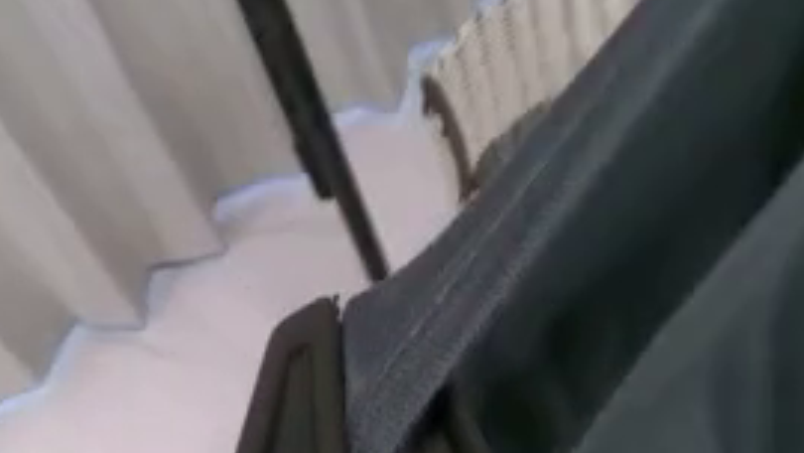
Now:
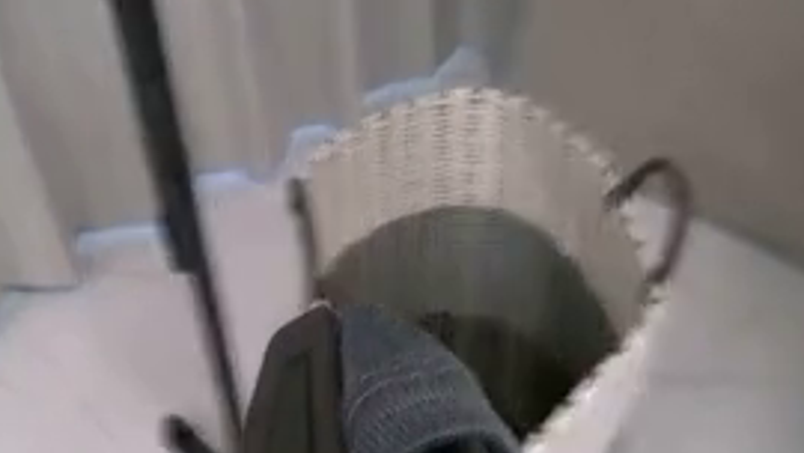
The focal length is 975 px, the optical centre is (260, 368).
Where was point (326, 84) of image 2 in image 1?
out of view
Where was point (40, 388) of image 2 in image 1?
[206, 356]
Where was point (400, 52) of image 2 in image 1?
out of view
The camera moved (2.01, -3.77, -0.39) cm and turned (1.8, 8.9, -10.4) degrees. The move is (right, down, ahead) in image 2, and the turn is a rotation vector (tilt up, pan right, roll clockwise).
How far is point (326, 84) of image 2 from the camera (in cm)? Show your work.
Match in image 1: out of view, so can't triangulate
Depth ≈ 171.3 cm
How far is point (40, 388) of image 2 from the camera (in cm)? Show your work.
Match in image 1: (206, 356)
Lens distortion: small
Without the rotation = (206, 356) rotated by (-1.8, -8.9, 10.4) degrees = (53, 363)
Disparity in y = 363 - 388 = -25 px
Pixels from centre = 363 - 368 = -5 px
Depth = (focal length × move down - pixels from centre × move ahead) / disparity = (975 × (-3.77) - (-5) × (-0.39)) / (-25) = (-3675.75 - 1.95) / (-25) = -3677.7 / (-25) = 147.1 cm
